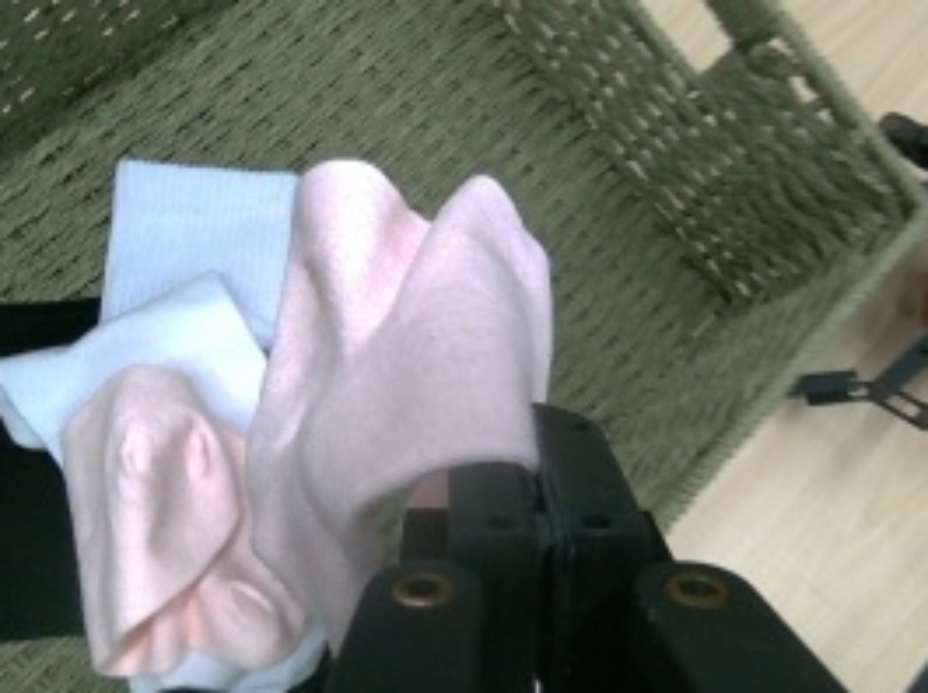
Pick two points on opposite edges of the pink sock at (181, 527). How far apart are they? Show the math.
True size: about 9.0 cm
Endpoints: (159, 369), (199, 650)
Size in the image = sqrt((199 - 159)^2 + (650 - 369)^2) = 284 px
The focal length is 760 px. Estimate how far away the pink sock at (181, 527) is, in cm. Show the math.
Distance = focal length * true size / size in the image = 760 * 9.0 / 284 = 24.1 cm
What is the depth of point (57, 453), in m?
0.26
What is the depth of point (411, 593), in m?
0.07
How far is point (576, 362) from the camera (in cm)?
33.3
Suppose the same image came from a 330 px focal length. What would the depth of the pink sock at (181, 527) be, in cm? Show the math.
Distance = focal length * true size / size in the image = 330 * 9.0 / 284 = 10.5 cm
